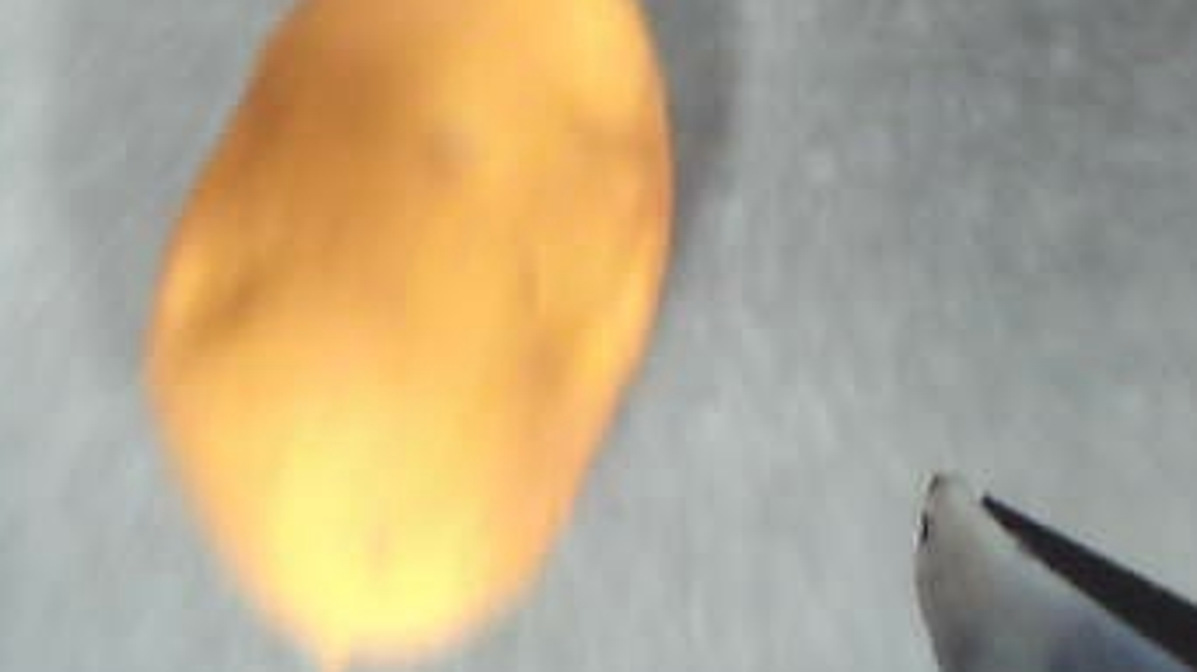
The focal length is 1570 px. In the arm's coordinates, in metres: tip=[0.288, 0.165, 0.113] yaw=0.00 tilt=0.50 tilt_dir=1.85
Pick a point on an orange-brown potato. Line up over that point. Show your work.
Orange-brown potato: at (414, 260)
Where the gripper would land: (439, 480)
Error right in the picture: about -0.003 m
Error up in the picture: about 0.025 m
Picture right, in the arm's axes = (cos(yaw), sin(yaw)) = (cos(0.00), sin(0.00)) = (1.000, 0.000)
Picture up, in the arm's axes = (-sin(yaw), cos(yaw)) = (0.000, 1.000)
Move = error right * picture right + error up * picture up = -0.003 * (1.000, 0.000) + 0.025 * (0.000, 1.000) = (-0.003, 0.025) m
New position = tip + move = (0.288, 0.165) + (-0.003, 0.025) = (0.285, 0.190) m
Length of the move = sqrt((-0.003)^2 + 0.025^2) = 0.025 m
Lined up already (within 0.02 m)? 0.025 >= 0.02, so no
